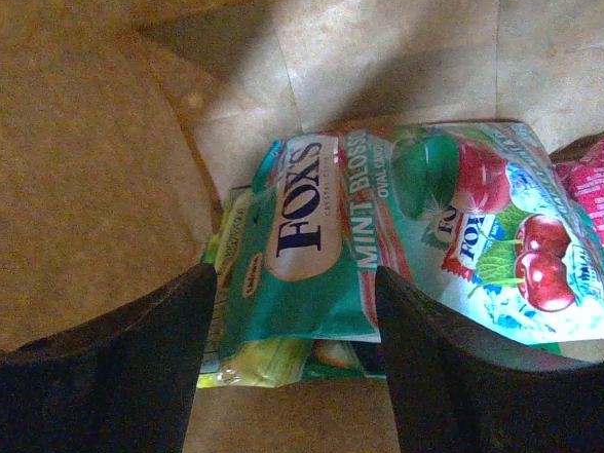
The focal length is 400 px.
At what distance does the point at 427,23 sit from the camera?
19.3 centimetres

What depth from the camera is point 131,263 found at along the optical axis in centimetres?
17.8

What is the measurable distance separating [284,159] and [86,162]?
93 millimetres

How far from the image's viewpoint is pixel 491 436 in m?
0.06

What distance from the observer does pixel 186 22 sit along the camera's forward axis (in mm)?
198

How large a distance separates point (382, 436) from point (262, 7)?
203 mm

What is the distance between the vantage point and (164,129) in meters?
0.22

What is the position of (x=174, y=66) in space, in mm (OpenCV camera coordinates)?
(-67, -84, 212)

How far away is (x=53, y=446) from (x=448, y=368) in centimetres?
6.9

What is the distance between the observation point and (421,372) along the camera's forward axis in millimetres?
91

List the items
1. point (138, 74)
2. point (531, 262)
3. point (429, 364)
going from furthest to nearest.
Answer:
point (138, 74)
point (531, 262)
point (429, 364)

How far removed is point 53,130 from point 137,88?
6.3 centimetres

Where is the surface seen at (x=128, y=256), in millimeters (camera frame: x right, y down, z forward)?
(-76, 13, 177)

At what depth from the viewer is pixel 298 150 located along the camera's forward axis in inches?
8.26

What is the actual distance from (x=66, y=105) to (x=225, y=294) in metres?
0.10

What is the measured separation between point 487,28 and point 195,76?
0.491 ft

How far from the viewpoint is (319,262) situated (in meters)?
0.17

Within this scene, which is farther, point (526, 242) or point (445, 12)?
point (445, 12)

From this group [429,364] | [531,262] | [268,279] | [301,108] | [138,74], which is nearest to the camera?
[429,364]

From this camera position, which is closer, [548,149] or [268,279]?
[268,279]

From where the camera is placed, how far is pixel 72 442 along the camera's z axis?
2.70 inches

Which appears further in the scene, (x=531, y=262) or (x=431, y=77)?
(x=431, y=77)

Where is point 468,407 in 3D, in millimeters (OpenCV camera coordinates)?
(28, 31, 67)
